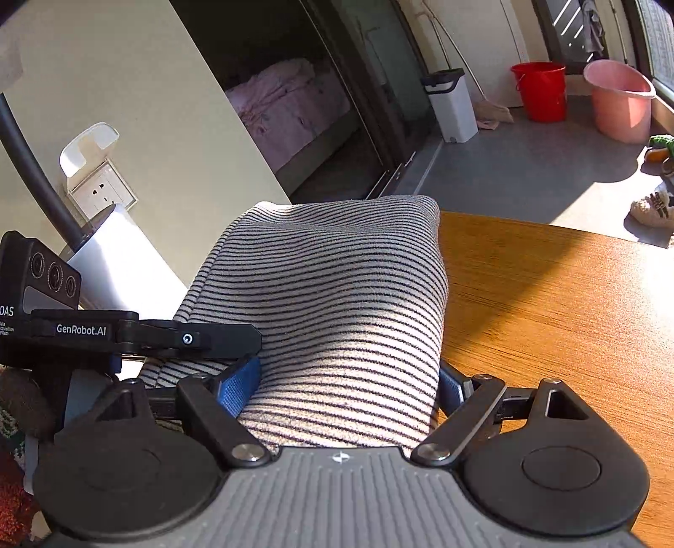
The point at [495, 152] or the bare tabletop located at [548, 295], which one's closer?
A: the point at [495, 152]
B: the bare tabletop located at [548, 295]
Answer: B
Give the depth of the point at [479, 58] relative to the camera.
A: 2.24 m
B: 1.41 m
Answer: B
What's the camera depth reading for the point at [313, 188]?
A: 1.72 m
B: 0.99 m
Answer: A
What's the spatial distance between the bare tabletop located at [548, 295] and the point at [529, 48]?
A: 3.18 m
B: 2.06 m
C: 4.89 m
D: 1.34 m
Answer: B
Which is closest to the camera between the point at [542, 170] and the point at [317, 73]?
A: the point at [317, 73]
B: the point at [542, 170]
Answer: B
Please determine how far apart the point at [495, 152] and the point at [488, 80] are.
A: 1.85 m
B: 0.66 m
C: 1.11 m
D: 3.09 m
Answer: B
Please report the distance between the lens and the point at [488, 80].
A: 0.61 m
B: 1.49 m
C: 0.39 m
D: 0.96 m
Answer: B
